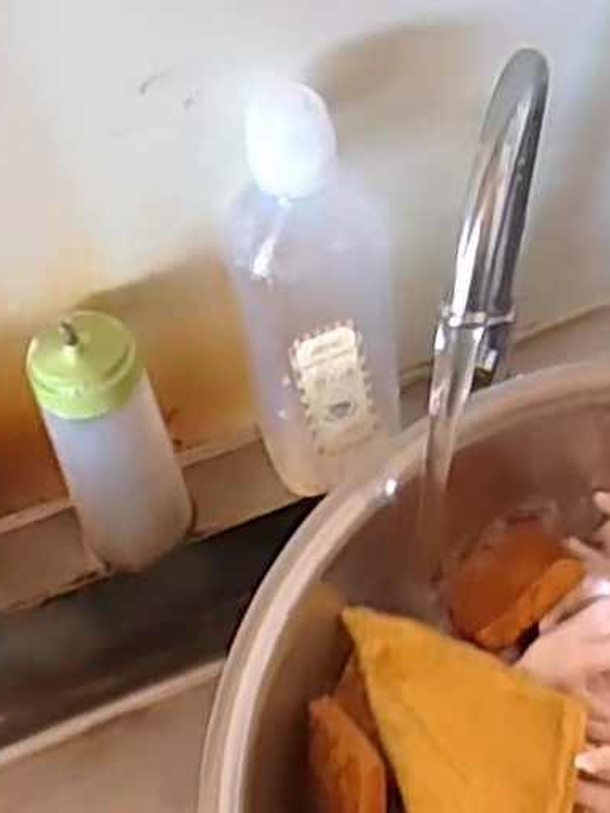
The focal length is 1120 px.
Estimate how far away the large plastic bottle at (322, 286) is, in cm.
60.5
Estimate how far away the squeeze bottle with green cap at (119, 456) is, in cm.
62.6
